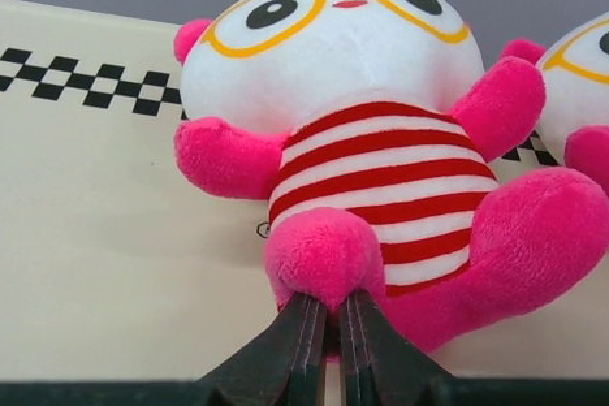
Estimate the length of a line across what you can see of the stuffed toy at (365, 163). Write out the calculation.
Physical size ≈ 10.9 cm
Edges: (268, 216), (538, 71)
Size in the image = √((538 - 268)² + (216 - 71)²) = 306 px
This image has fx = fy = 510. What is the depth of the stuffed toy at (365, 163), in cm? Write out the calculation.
Depth = focal length · physical size / size in the image = 510 · 10.9 / 306 = 18.2 cm
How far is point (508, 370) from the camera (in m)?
0.201
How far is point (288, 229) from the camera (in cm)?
13.5
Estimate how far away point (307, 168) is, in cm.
17.3
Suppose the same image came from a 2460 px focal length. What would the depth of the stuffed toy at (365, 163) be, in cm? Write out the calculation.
Depth = focal length · physical size / size in the image = 2460 · 10.9 / 306 = 87.6 cm
